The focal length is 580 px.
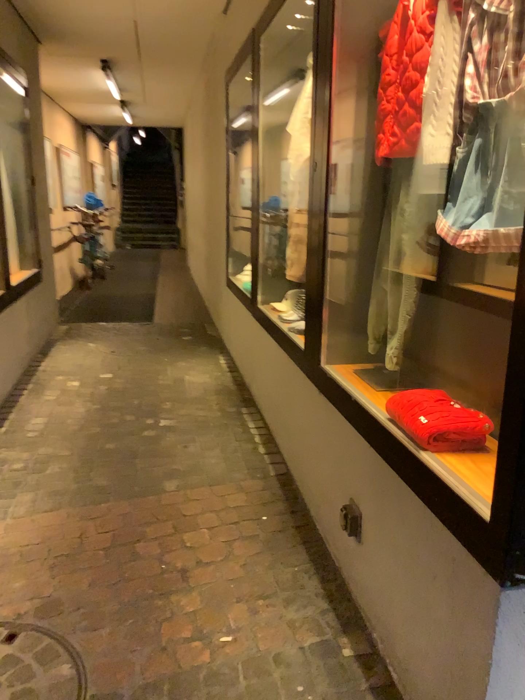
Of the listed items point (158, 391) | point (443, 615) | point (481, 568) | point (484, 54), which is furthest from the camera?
point (158, 391)

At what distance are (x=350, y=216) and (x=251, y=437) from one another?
1.50 metres

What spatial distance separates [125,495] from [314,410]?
0.94 metres

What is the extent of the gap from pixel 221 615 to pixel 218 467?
1.03 metres

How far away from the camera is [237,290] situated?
3.97 metres

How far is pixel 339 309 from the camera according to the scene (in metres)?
2.16

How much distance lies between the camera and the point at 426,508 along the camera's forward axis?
1.32m

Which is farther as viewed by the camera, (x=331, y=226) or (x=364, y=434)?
(x=331, y=226)

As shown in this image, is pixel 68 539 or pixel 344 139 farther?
pixel 68 539

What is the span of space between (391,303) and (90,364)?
3056 mm

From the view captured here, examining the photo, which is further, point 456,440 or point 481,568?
point 456,440

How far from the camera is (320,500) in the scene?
2.13 meters

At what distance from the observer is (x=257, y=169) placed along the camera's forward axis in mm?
3475

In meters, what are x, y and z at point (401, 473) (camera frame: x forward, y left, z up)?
(1.46, -0.35, -0.33)

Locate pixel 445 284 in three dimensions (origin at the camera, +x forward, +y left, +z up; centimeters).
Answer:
(174, -55, 17)

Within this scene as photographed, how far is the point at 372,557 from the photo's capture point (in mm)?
1680

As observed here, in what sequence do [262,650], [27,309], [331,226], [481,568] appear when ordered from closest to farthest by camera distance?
[481,568]
[262,650]
[331,226]
[27,309]

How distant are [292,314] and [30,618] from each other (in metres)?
1.47

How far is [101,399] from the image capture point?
364cm

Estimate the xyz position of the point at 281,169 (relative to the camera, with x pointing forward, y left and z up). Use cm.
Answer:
(305, -11, 91)

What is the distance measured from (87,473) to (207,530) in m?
0.74

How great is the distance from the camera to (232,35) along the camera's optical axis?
4191 mm

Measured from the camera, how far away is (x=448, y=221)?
1502 millimetres
